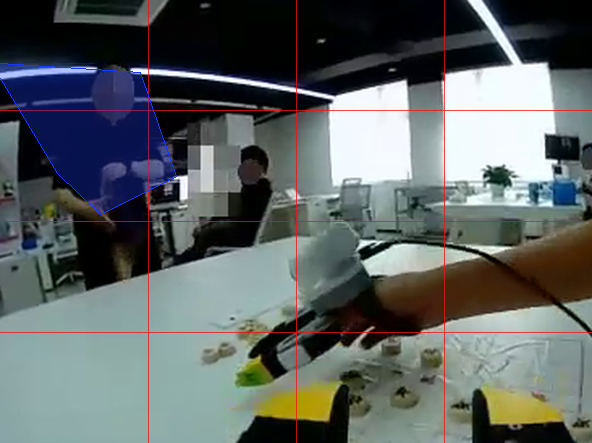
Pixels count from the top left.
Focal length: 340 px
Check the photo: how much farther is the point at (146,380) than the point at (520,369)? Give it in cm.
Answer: about 10.5 cm
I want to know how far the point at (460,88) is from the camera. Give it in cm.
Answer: about 441.6 cm
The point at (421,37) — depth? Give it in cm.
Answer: about 386.8 cm
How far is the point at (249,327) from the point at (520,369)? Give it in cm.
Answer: about 39.7 cm
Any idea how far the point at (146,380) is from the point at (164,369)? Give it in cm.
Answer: about 3.5 cm
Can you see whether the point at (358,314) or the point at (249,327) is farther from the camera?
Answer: the point at (249,327)
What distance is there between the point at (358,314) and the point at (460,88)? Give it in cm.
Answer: about 514.6 cm
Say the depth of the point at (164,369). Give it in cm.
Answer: about 42.8 cm
